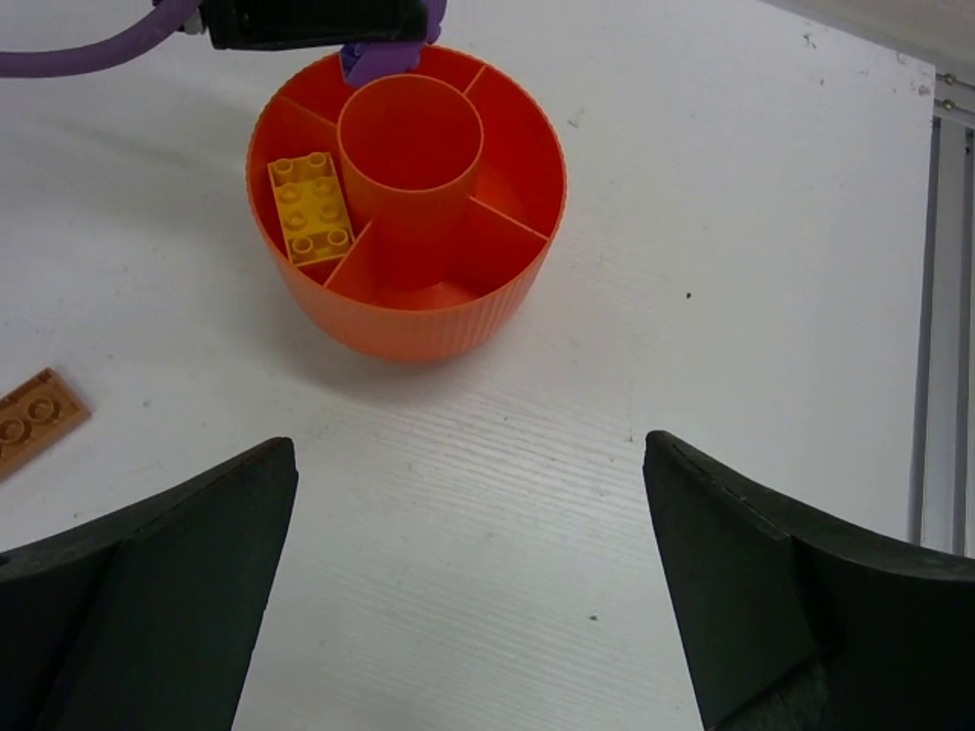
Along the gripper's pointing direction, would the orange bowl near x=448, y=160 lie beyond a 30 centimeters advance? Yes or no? no
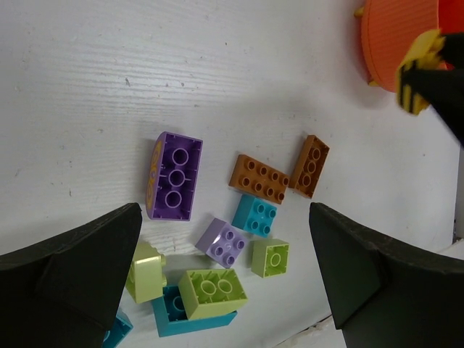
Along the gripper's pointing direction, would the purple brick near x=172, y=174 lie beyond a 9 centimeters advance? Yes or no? no
